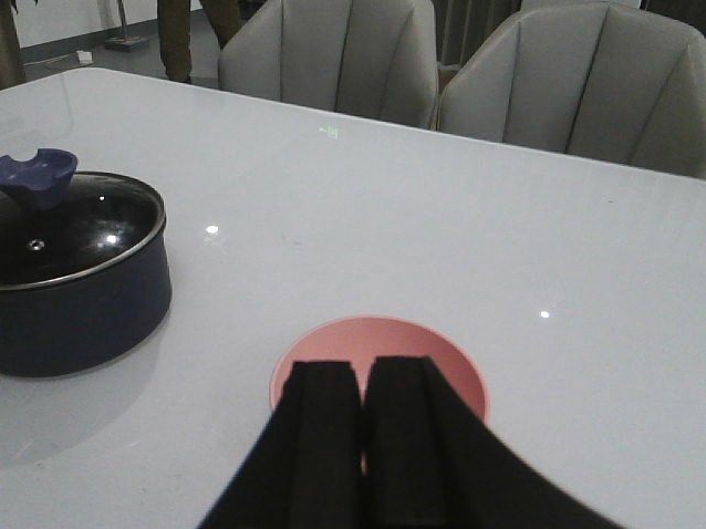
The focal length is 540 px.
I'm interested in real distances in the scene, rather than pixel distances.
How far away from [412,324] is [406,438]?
30.9 centimetres

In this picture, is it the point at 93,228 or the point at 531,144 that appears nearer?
the point at 93,228

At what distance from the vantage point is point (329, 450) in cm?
7.9

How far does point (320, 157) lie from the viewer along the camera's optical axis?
2.523 feet

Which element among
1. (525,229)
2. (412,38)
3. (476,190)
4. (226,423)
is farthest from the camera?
(412,38)

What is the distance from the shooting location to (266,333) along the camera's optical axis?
0.462m

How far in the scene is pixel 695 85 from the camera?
0.887 metres

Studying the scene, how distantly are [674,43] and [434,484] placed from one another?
3.576 ft

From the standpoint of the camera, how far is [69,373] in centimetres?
41.4

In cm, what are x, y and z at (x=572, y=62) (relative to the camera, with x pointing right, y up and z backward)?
(41.1, 37.8, -102.1)

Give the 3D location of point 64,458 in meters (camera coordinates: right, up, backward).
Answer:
(-0.186, -0.125, -0.356)

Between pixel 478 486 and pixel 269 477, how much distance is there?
0.027 m

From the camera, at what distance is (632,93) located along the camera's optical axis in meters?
0.970

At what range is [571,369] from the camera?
44.4cm

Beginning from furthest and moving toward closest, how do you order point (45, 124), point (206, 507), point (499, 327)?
point (45, 124)
point (499, 327)
point (206, 507)

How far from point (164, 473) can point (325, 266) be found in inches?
9.97

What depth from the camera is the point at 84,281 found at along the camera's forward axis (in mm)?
370

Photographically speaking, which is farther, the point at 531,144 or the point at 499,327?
the point at 531,144

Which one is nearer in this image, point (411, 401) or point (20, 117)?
point (411, 401)

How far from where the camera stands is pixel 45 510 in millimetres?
327

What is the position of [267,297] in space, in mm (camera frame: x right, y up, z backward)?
(-79, -30, -503)

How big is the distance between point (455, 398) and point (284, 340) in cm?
37.5

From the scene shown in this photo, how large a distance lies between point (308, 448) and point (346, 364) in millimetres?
28
